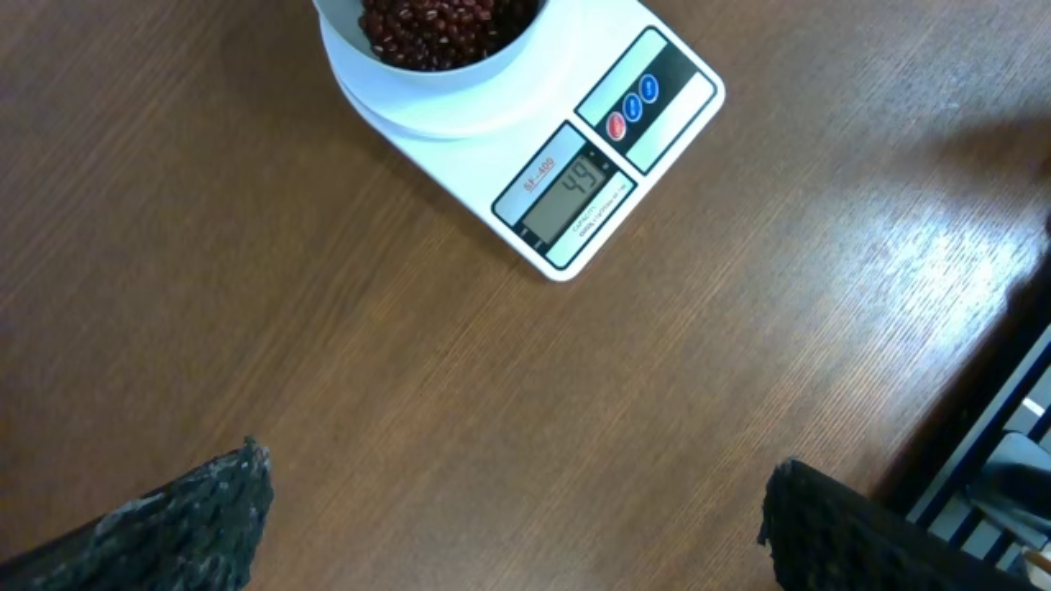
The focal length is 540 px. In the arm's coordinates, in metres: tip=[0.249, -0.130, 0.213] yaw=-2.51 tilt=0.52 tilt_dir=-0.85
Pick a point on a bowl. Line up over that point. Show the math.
Bowl: at (462, 74)
Going straight down, the gripper lands at: (542, 375)
Offset right in the picture ≈ -0.039 m
Offset up in the picture ≈ 0.147 m
Picture right, in the arm's axes = (cos(yaw), sin(yaw)) = (cos(-2.51), sin(-2.51)) = (-0.807, -0.590)
Picture up, in the arm's axes = (-sin(yaw), cos(yaw)) = (0.590, -0.807)
Move = offset right × picture right + offset up × picture up = -0.039 × (-0.807, -0.590) + 0.147 × (0.590, -0.807) = (0.118, -0.096) m
Target = tip + move = (0.249, -0.130) + (0.118, -0.096) = (0.367, -0.226) m
Distance to move = √(0.118² + (-0.096)²) = 0.152 m
Lined up before moving (within 0.02 m)? 0.152 ≥ 0.02, so no
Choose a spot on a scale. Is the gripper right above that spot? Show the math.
Scale: at (549, 145)
Going straight down, the gripper lands at: (542, 375)
Offset right in the picture ≈ 0.003 m
Offset up in the picture ≈ 0.131 m
Picture right, in the arm's axes = (cos(yaw), sin(yaw)) = (cos(-2.51), sin(-2.51)) = (-0.807, -0.590)
Picture up, in the arm's axes = (-sin(yaw), cos(yaw)) = (0.590, -0.807)
Move = offset right × picture right + offset up × picture up = 0.003 × (-0.807, -0.590) + 0.131 × (0.590, -0.807) = (0.075, -0.107) m
Target = tip + move = (0.249, -0.130) + (0.075, -0.107) = (0.324, -0.237) m
Distance to move = √(0.075² + (-0.107)²) = 0.131 m
Lined up (within 0.02 m)? 0.131 ≥ 0.02, so no
